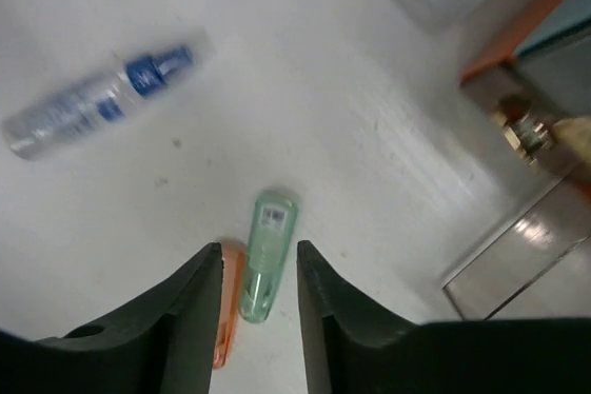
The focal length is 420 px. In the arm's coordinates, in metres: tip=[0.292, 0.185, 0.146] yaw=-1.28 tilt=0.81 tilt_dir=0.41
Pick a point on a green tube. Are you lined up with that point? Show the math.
Green tube: at (275, 215)
Going straight down, the gripper lands at: (288, 215)
Offset right in the picture ~ -0.009 m
Offset up in the picture ~ -0.001 m
Picture right, in the arm's axes = (cos(yaw), sin(yaw)) = (cos(-1.28), sin(-1.28)) = (0.287, -0.958)
Picture up, in the arm's axes = (-sin(yaw), cos(yaw)) = (0.958, 0.287)
Move = offset right * picture right + offset up * picture up = -0.009 * (0.287, -0.958) + (-0.001) * (0.958, 0.287) = (-0.004, 0.008) m
Goal = tip + move = (0.292, 0.185) + (-0.004, 0.008) = (0.288, 0.193) m
Distance to move = sqrt((-0.004)**2 + 0.008**2) = 0.009 m
Lined up (within 0.02 m)? 0.009 < 0.02, so yes
